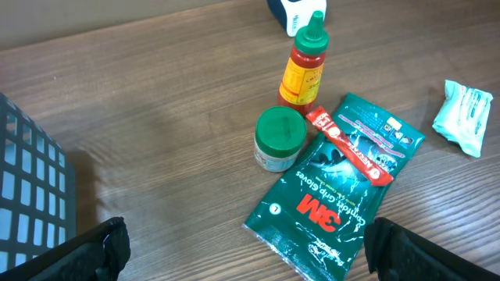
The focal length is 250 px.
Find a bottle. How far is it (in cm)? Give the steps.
Pixel: (298, 92)
Endpoints: (290, 56), (322, 67)
Apparent span = sqrt((322 - 290)^2 + (67 - 56)^2) = 34 px
Real span ≈ 4.5 cm
Distance = focal length * real span / apparent span = 250 * 4.5 / 34 = 33.1 cm
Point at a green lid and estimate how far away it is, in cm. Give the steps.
Pixel: (280, 131)
Endpoints: (280, 106), (280, 157)
Apparent span = 157 - 106 = 51 px
Real span ≈ 6.8 cm
Distance = focal length * real span / apparent span = 250 * 6.8 / 51 = 33.3 cm
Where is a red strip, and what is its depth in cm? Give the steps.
Pixel: (376, 174)
Endpoints: (312, 111), (386, 184)
Apparent span = sqrt((386 - 312)^2 + (184 - 111)^2) = 104 px
Real span ≈ 15.3 cm
Distance = focal length * real span / apparent span = 250 * 15.3 / 104 = 36.8 cm
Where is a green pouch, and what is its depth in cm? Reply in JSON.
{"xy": [309, 218], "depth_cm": 34.2}
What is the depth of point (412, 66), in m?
0.486
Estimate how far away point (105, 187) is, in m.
0.377
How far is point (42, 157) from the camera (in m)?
0.297
